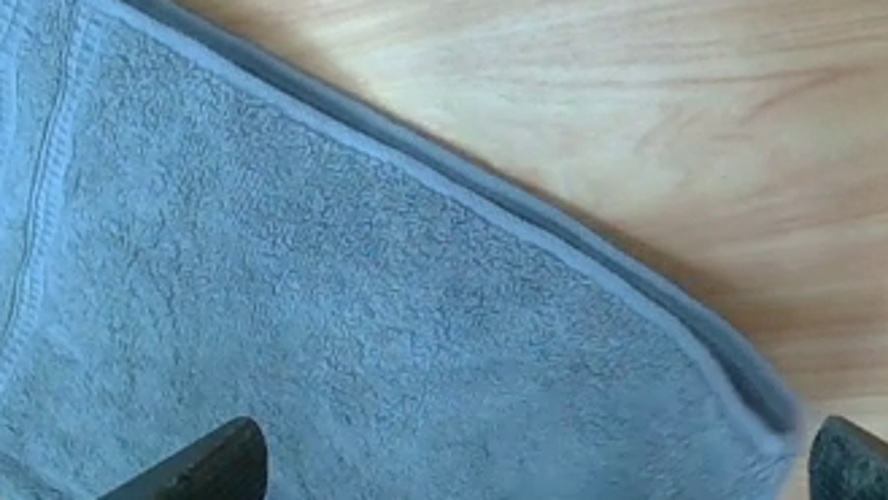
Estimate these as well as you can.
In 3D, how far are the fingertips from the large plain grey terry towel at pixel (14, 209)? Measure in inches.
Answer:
9 inches from the fingertips.
